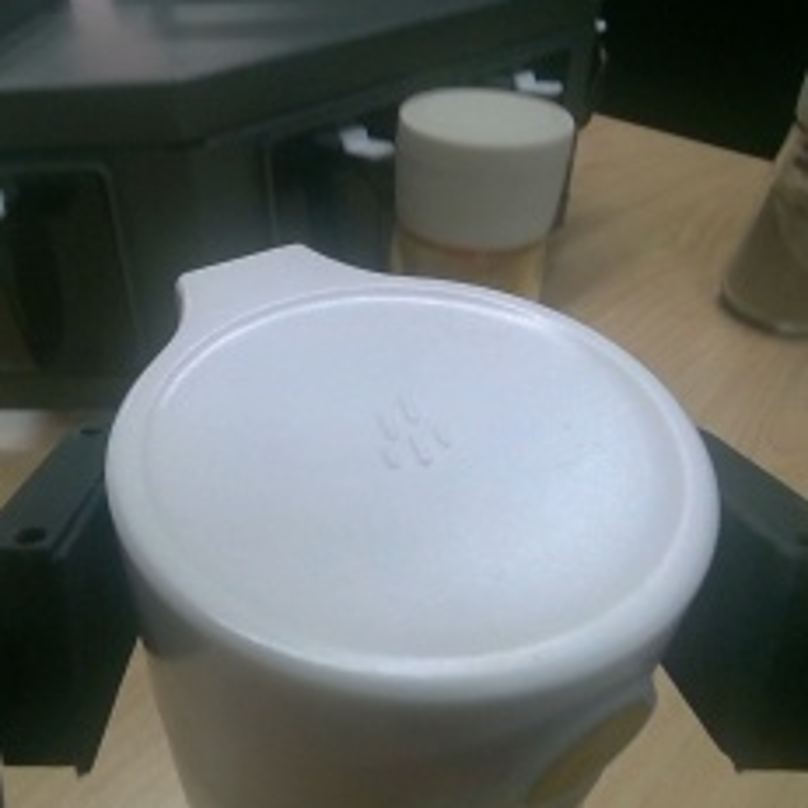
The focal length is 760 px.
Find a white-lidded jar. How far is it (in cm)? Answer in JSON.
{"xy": [414, 494], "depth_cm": 7.1}
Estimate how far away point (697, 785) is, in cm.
19.7
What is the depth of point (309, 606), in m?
0.062
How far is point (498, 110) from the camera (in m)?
0.235
